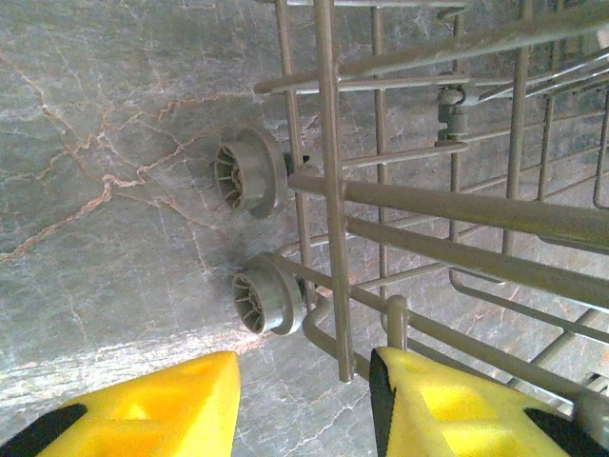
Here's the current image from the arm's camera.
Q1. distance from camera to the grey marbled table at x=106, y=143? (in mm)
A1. 132

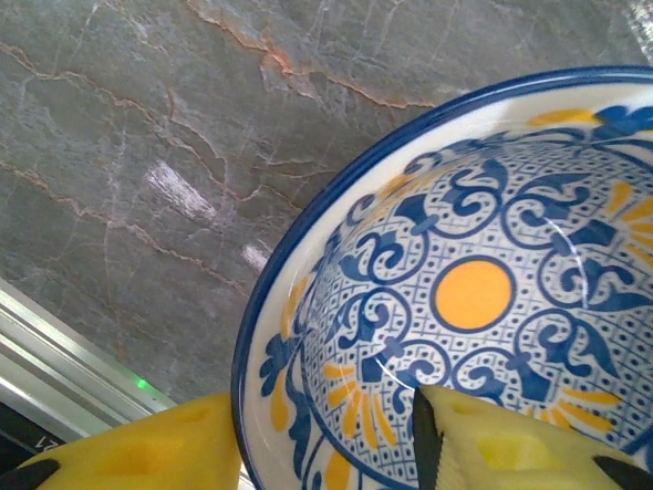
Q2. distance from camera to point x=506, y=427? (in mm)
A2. 70

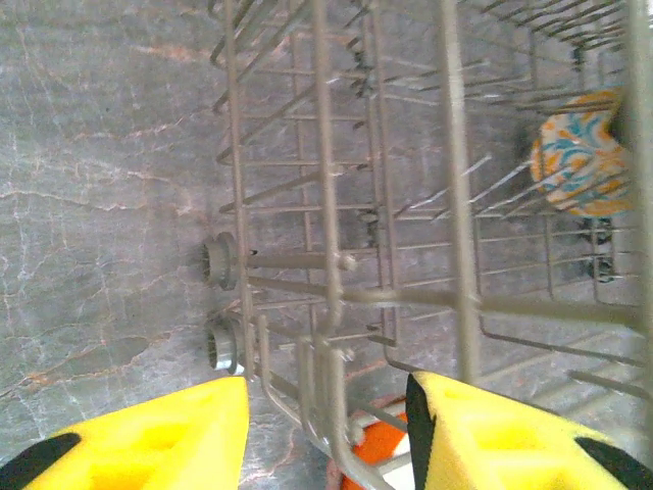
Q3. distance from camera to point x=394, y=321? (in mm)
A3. 338

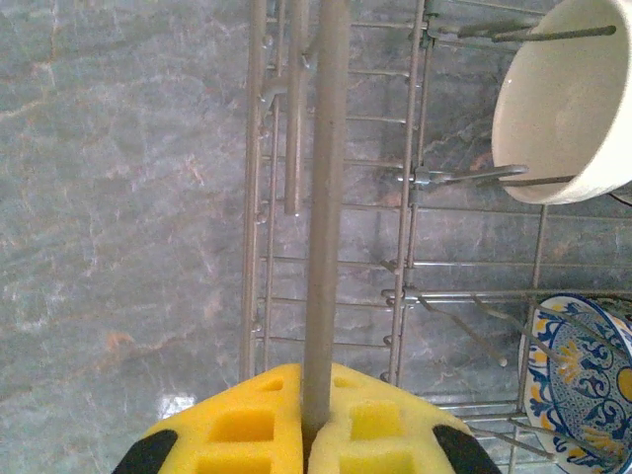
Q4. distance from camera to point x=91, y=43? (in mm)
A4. 265

